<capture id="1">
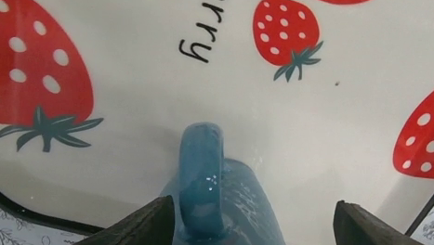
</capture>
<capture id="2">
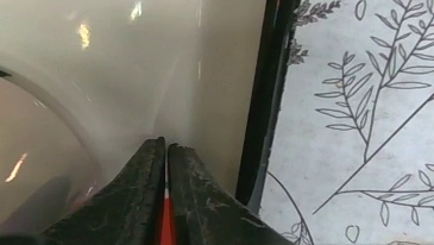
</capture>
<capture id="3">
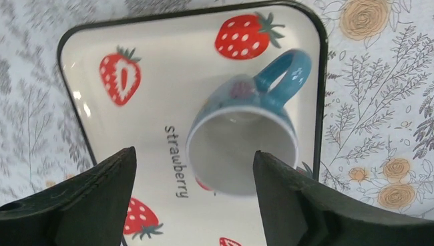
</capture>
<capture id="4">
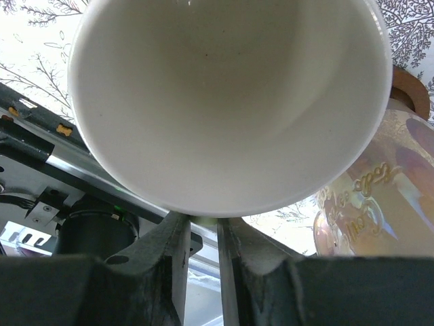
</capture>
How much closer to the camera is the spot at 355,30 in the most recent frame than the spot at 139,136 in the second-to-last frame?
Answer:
10.3 inches.
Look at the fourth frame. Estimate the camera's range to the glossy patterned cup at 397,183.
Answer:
5.9 inches.
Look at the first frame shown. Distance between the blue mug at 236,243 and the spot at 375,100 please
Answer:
4.6 inches.
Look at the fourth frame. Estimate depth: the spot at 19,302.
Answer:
1.2 inches.
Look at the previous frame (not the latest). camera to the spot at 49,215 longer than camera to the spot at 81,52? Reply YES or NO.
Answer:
NO.
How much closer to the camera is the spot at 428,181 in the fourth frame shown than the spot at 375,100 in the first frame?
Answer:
2.7 inches.
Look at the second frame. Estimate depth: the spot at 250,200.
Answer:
6.2 inches.
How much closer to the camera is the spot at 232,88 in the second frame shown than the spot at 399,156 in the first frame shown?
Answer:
3.7 inches.
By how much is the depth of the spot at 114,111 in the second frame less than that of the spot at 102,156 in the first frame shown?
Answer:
3.6 inches.
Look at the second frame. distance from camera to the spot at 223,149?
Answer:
5.8 inches.
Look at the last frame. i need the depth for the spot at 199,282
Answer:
14.3 inches.
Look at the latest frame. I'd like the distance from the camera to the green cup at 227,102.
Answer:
5.0 inches.
